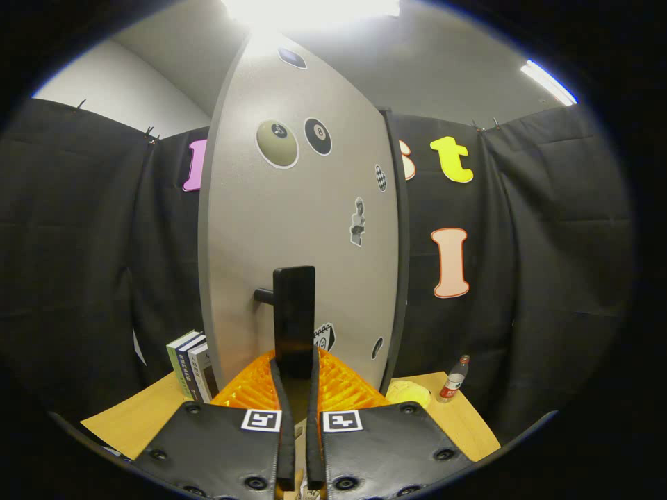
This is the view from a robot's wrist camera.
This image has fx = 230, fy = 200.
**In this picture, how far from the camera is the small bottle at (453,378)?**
521 millimeters.

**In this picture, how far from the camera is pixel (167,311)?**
762 millimeters.

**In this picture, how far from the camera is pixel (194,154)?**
815 millimeters.

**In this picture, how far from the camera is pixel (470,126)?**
829 millimeters.

